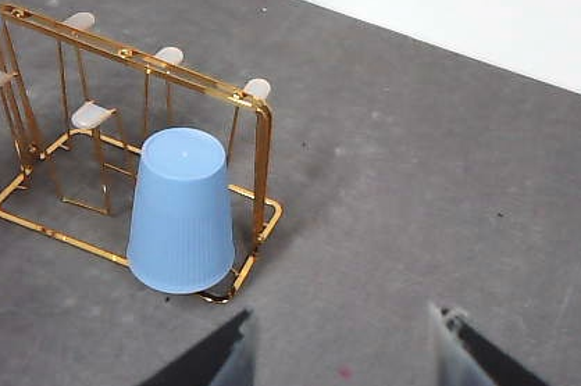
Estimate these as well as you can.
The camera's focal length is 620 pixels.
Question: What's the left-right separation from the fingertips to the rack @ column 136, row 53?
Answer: Left 15.6 centimeters

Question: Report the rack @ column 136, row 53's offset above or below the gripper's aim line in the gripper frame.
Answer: Up 1.1 centimeters

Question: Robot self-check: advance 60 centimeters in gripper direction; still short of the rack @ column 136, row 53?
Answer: No

